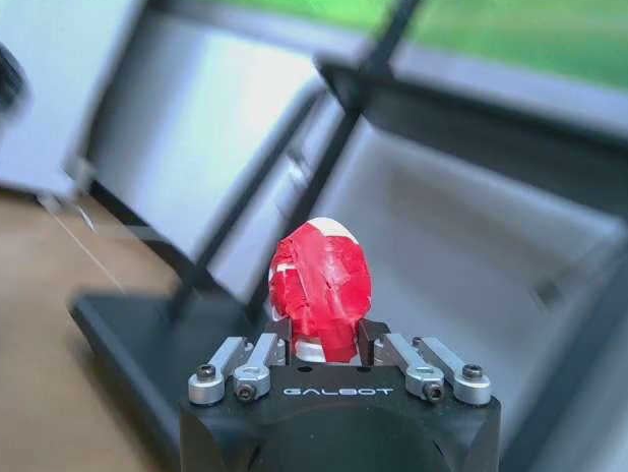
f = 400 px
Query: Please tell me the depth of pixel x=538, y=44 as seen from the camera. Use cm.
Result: ~73.3 centimeters.
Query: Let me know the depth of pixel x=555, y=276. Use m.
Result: ~0.678 meters.
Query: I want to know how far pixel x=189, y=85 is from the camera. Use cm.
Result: ~122.5 centimeters.
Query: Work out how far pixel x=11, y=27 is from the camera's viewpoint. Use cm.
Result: ~89.2 centimeters.
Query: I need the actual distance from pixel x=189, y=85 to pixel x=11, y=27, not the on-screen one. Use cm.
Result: ~45.1 centimeters.
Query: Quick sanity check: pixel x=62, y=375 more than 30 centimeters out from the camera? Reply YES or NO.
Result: YES.
